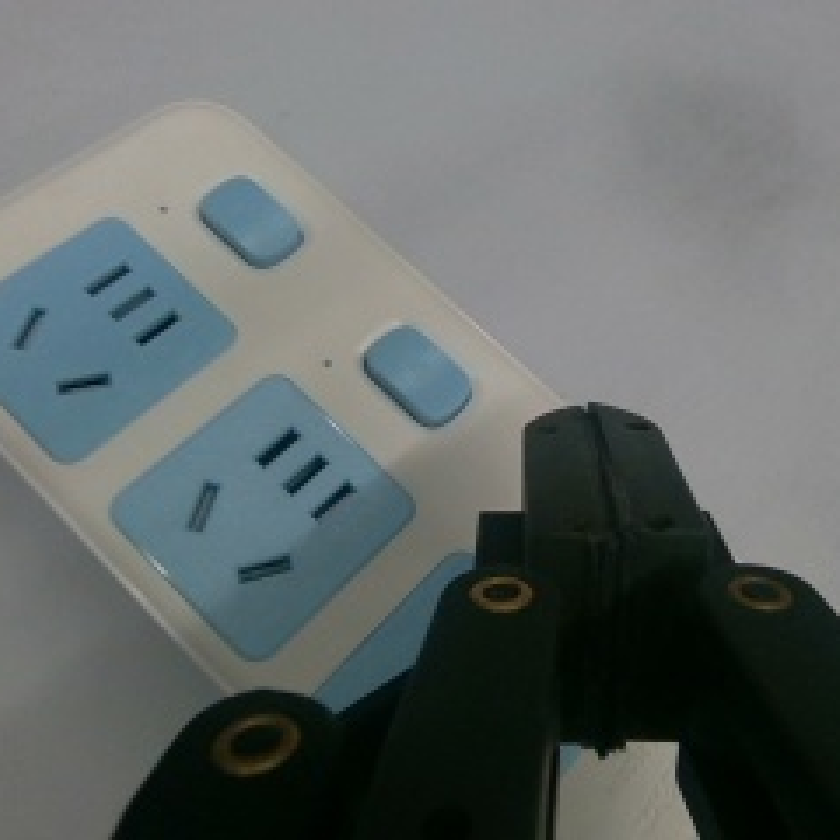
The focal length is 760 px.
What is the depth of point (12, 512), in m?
0.14
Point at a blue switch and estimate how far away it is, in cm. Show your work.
Position in the image: (243, 215)
Opposite edges: (215, 190), (289, 255)
Size in the image = √((289 - 215)² + (255 - 190)²) = 98 px
Real size ≈ 1.8 cm
Distance from the camera = focal length · real size / size in the image = 760 · 1.8 / 98 = 14.0 cm
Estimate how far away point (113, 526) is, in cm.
11.2
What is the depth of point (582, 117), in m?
0.20
